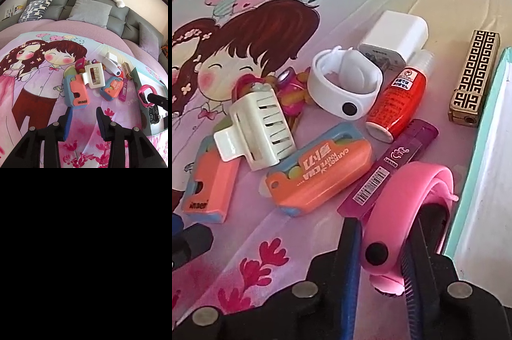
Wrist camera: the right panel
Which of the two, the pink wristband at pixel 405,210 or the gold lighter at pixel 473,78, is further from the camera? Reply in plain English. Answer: Looks like the gold lighter.
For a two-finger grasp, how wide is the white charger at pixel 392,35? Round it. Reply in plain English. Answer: I'd estimate 4 centimeters.
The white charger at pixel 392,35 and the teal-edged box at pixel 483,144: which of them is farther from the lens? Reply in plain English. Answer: The farther one is the white charger.
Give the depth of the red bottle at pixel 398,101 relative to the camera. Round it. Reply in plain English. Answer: About 21 centimeters from the camera.
